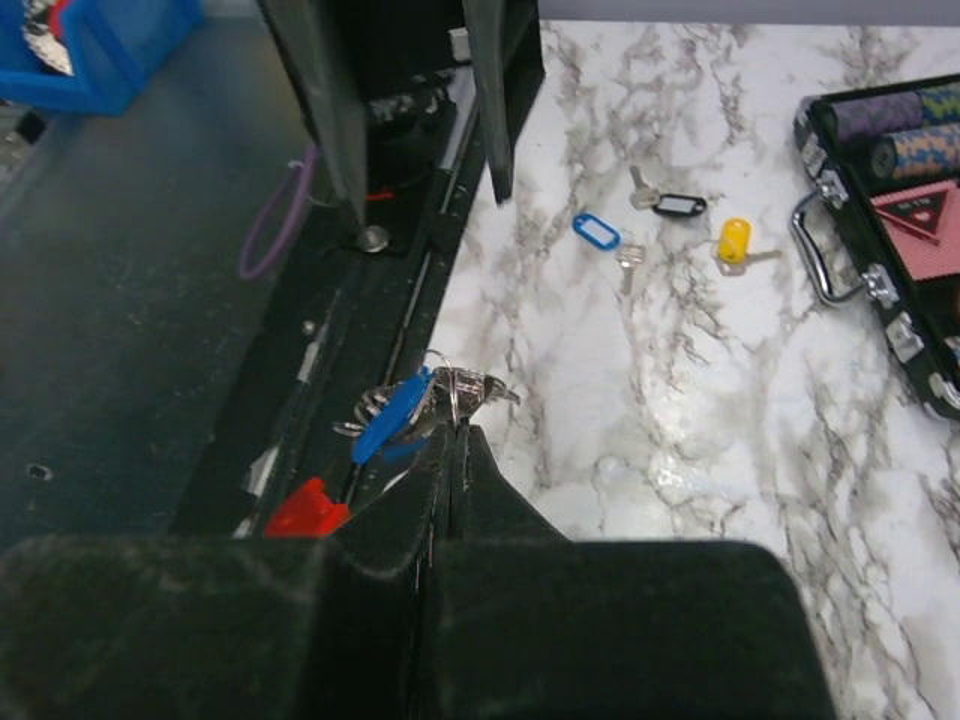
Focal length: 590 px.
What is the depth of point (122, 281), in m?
0.559
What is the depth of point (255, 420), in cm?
46.8
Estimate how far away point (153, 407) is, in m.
0.487
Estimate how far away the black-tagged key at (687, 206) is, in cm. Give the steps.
True span ~ 4.2 cm
Opposite edges: (656, 204), (705, 208)
Span in the image = sqrt((705 - 656)**2 + (208 - 204)**2) = 49 px
Distance from the camera = focal length * true span / span in the image = 590 * 4.2 / 49 = 50.6 cm
